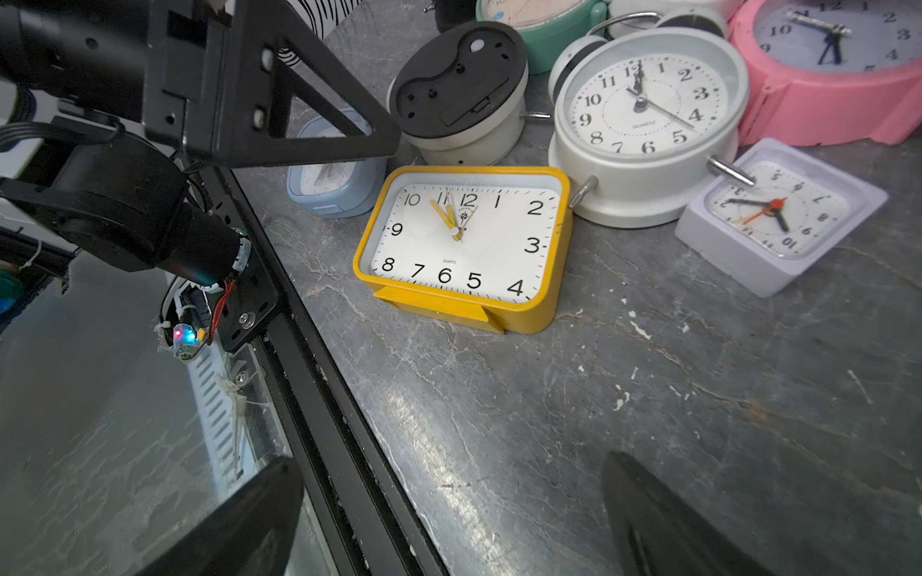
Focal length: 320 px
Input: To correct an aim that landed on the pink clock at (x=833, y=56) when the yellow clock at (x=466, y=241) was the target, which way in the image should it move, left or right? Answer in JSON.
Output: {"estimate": "left"}
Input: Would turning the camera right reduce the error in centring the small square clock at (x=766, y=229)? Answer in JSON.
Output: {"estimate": "yes"}
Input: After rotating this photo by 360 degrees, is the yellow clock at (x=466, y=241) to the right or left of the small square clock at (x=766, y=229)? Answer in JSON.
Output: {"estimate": "left"}
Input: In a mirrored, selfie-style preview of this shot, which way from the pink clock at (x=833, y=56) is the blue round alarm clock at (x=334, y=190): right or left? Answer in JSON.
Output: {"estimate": "right"}
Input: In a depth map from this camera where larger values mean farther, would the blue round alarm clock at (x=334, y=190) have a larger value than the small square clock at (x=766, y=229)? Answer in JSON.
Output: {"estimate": "yes"}
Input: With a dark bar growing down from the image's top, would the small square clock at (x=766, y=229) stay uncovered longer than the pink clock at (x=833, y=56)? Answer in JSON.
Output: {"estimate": "yes"}
